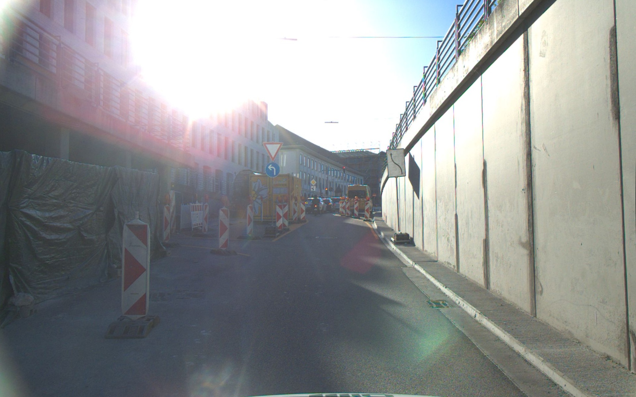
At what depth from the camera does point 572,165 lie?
5581 millimetres

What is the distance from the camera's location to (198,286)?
8.98 metres

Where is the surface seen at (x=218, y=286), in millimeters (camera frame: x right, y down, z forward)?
(-1793, 1479, 9137)

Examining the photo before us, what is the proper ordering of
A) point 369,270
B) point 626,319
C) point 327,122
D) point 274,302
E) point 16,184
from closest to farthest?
point 626,319
point 16,184
point 274,302
point 369,270
point 327,122

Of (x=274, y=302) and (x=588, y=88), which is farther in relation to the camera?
(x=274, y=302)

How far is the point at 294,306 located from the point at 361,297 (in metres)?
1.25

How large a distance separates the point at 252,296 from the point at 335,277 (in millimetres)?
2445

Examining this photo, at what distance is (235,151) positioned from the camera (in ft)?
219

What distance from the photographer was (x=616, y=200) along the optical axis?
477 centimetres

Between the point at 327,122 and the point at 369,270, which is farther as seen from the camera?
the point at 327,122

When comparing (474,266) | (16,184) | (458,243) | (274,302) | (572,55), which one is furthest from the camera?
(458,243)

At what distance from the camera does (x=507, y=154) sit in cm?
756

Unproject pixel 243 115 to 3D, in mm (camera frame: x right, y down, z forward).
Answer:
(-10404, -9981, 70010)

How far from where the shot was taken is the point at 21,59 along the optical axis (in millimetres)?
10630

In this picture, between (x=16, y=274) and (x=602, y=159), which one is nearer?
(x=602, y=159)

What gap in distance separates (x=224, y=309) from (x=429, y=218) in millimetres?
7759

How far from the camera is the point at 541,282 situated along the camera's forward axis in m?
6.47

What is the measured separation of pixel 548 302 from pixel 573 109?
2.17m

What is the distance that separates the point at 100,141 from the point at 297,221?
17288 mm

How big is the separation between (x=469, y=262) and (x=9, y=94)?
9.11 metres

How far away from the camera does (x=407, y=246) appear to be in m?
15.7

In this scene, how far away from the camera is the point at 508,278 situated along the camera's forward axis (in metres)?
7.65

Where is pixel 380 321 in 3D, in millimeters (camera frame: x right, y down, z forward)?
(718, 1514, 6733)
